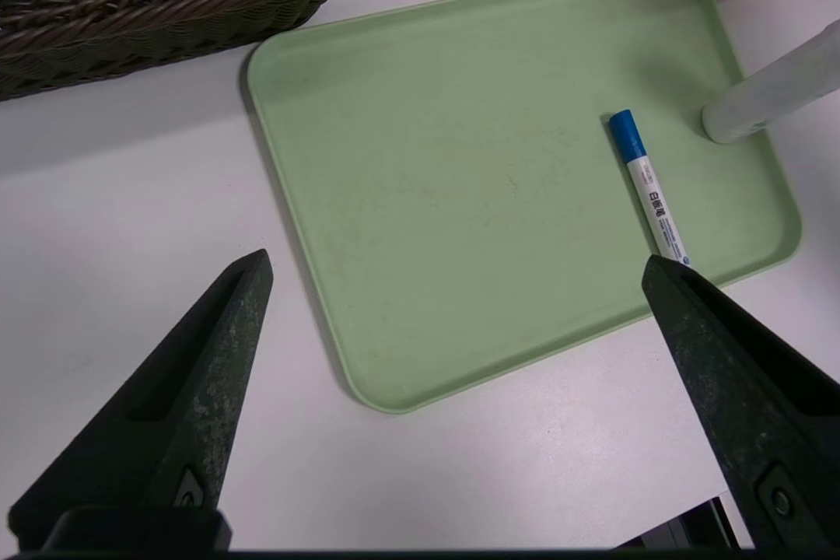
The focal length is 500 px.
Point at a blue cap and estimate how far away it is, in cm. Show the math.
Location: (623, 123)
Edge pixels: (618, 112), (635, 158)
Size in the image = sqrt((635 - 618)^2 + (158 - 112)^2) = 49 px
Actual size ≈ 3.7 cm
Depth = focal length * actual size / size in the image = 500 * 3.7 / 49 = 37.8 cm
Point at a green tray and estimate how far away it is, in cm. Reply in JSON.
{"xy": [433, 103], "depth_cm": 36.5}
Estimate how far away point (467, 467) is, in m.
0.33
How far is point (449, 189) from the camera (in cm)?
35.8
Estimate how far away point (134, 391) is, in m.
0.08
